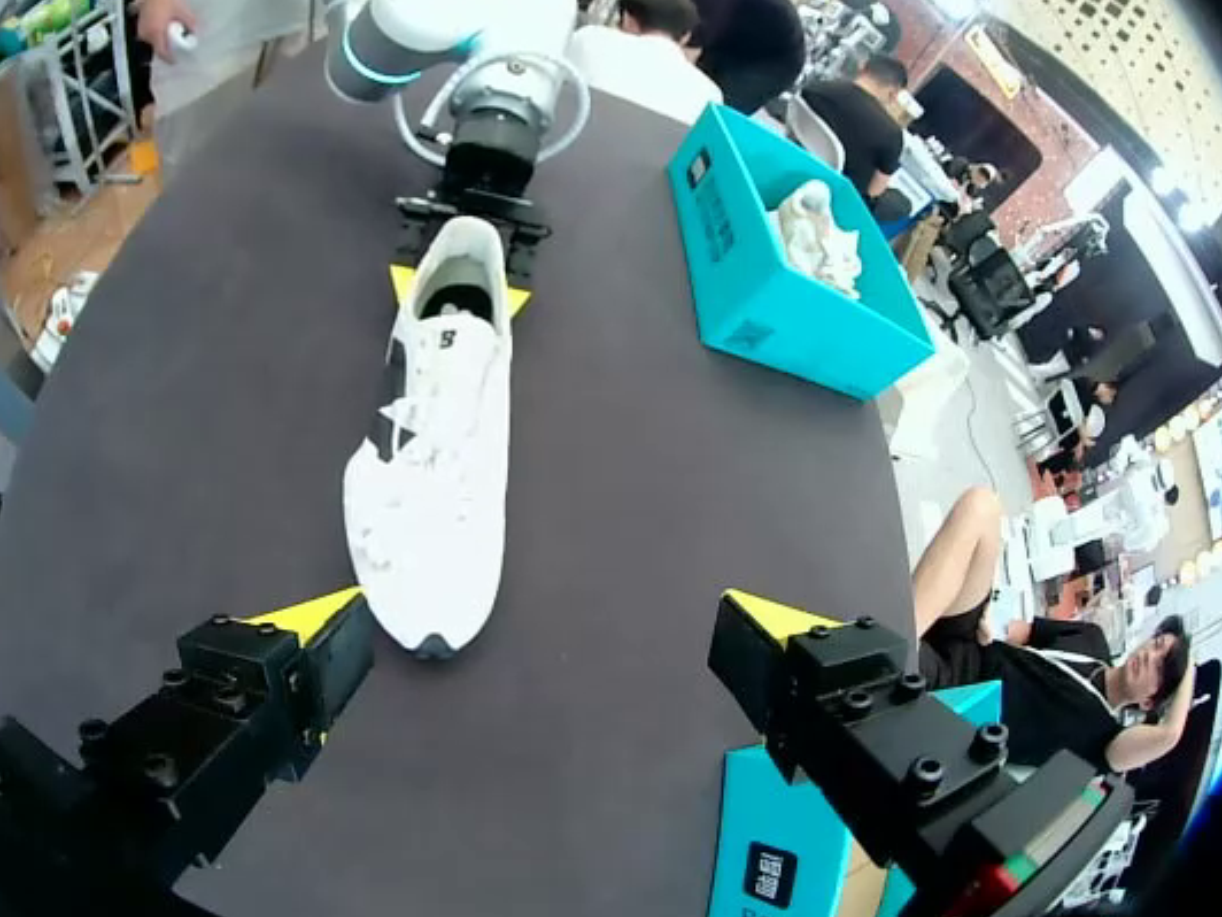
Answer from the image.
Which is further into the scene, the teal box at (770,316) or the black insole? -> The teal box.
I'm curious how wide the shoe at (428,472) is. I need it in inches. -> 3.5 inches.
